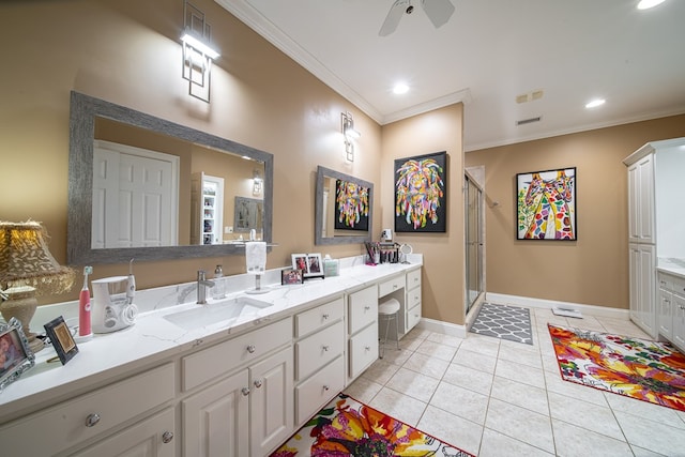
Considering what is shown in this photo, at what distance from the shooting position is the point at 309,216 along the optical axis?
91.1 inches

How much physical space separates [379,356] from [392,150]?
255cm

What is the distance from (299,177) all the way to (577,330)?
3830 mm

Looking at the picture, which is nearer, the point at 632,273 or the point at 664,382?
the point at 664,382

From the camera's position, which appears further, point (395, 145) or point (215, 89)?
point (395, 145)

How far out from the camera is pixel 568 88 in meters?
2.71

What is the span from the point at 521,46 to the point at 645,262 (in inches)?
117

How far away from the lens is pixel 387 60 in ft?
7.57

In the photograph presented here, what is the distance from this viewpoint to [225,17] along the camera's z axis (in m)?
1.67

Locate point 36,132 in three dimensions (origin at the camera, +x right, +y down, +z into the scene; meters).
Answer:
(-1.28, -0.40, 1.02)

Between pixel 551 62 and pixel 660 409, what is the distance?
115 inches

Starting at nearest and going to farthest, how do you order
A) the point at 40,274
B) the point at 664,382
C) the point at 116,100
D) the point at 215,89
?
the point at 40,274 → the point at 116,100 → the point at 215,89 → the point at 664,382

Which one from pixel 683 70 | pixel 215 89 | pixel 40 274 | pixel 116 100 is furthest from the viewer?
pixel 683 70

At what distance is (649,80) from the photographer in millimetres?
2557

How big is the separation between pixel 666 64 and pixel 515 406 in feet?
11.2

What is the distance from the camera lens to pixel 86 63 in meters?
1.13

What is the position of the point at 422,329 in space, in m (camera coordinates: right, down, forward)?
(1.00, 1.26, 3.07)

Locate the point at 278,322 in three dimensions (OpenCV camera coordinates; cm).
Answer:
(-34, 50, 130)

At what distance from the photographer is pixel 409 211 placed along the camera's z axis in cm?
318

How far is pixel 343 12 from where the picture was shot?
5.92 ft

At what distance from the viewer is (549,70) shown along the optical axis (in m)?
2.43

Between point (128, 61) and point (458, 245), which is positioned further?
point (458, 245)

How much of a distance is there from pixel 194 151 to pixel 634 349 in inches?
174
